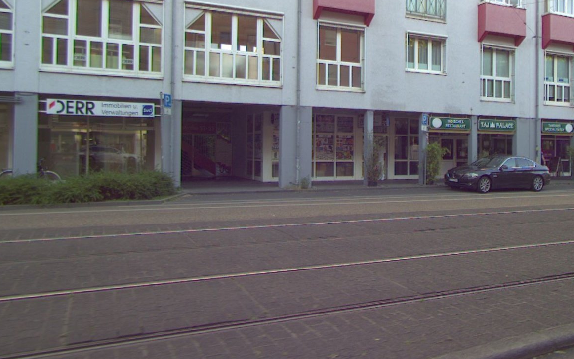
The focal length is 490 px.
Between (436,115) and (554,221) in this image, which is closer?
(554,221)

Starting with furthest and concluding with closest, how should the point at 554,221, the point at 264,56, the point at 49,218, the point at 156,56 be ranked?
the point at 264,56
the point at 156,56
the point at 49,218
the point at 554,221

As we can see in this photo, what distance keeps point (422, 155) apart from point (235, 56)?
886 cm

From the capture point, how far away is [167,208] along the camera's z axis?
43.6ft

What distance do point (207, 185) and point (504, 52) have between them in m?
15.5

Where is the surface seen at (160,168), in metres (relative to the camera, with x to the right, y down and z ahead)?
(-4.28, -0.38, 17.01)

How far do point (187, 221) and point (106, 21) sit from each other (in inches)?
496

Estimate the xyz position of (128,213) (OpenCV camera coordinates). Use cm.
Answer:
(-376, 77, 1204)

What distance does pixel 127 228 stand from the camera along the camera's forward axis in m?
8.93

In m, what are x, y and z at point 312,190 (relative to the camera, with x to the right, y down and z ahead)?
(1.00, 0.38, 18.52)

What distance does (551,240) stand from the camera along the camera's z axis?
7293mm

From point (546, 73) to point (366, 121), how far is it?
36.7ft

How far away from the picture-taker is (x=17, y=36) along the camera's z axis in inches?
599

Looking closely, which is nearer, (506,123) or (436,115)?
(436,115)

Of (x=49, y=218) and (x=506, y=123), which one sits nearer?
(x=49, y=218)

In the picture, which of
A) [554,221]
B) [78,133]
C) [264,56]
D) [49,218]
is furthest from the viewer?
[78,133]

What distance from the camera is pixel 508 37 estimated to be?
2241 centimetres

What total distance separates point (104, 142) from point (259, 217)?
1323 centimetres

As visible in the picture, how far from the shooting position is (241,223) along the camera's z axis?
9285 millimetres

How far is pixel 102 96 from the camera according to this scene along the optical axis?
1621 cm

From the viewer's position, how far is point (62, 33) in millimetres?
15653

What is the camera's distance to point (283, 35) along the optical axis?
18253mm

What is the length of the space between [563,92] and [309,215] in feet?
67.0
